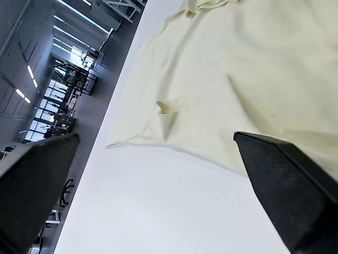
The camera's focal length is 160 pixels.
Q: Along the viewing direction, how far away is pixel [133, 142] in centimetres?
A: approx. 33.1 cm
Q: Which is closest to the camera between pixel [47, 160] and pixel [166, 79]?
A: pixel [47, 160]
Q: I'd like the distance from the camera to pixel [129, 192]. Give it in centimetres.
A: approx. 28.3 cm
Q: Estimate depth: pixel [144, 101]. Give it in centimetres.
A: approx. 35.4 cm
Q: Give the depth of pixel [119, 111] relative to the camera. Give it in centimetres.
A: approx. 45.8 cm
